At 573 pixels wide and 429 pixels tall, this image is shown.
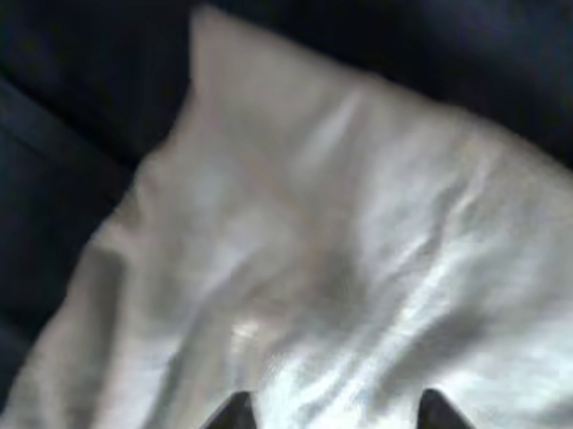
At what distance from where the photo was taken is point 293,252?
0.627ft

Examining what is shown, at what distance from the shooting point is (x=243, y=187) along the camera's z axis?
0.614 feet

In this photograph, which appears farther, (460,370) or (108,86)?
(460,370)

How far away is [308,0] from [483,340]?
0.440 feet

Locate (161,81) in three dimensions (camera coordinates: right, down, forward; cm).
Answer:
(-3.8, -4.2, 17.9)

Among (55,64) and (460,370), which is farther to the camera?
(460,370)

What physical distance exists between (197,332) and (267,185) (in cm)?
5.4

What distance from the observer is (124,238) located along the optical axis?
0.606 feet

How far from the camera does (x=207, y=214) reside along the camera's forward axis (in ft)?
0.612

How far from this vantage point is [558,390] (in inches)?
8.13

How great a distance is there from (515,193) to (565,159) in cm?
2.2

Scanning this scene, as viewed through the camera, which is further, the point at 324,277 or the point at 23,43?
the point at 324,277

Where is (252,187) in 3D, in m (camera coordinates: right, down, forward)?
(-0.011, -0.009, 0.188)

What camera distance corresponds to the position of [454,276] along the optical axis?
19.7cm

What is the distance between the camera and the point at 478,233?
0.646ft

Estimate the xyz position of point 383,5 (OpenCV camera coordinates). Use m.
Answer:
(0.032, -0.068, 0.180)

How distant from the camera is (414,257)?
0.637ft

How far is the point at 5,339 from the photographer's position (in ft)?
0.597

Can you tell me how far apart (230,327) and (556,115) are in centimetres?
13.7

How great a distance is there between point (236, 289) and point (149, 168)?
49mm

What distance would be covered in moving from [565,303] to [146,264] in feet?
0.507
